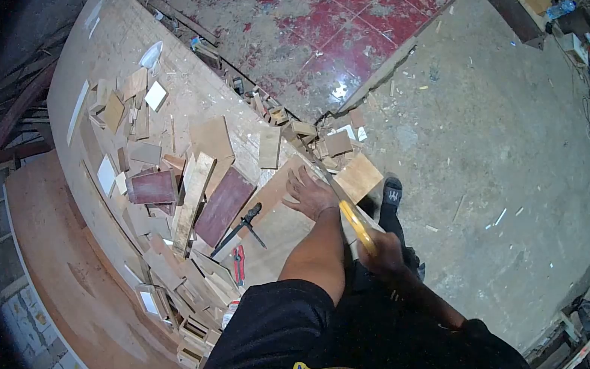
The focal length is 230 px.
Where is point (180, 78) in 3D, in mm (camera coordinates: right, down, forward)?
(-398, -347, 652)

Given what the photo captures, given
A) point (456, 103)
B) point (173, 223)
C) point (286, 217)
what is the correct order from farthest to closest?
1. point (456, 103)
2. point (173, 223)
3. point (286, 217)

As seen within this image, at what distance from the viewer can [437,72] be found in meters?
1.065

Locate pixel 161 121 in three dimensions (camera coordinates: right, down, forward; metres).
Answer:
(-0.480, -0.213, 0.696)

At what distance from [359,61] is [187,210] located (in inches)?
41.29

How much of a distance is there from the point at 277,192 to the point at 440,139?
3.515ft

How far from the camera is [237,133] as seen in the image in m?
0.655

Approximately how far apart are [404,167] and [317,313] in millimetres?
1208

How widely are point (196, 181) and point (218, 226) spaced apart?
0.512ft

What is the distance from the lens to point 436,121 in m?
1.145

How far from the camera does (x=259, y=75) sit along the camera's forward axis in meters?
1.201

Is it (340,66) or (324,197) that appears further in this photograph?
(340,66)

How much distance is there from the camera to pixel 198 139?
67.1cm

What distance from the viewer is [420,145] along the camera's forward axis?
1.191 metres

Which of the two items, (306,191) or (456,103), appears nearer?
(306,191)

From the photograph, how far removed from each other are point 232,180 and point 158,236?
0.419 metres

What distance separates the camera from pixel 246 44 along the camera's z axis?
1165mm

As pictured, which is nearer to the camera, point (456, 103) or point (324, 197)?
point (324, 197)

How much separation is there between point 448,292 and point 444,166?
1001mm

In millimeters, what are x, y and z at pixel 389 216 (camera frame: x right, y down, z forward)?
(515, 177, 1190)

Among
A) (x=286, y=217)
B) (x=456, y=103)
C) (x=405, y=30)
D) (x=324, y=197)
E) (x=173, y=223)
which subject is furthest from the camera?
(x=456, y=103)

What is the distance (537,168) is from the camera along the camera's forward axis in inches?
40.46

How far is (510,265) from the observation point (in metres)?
1.209
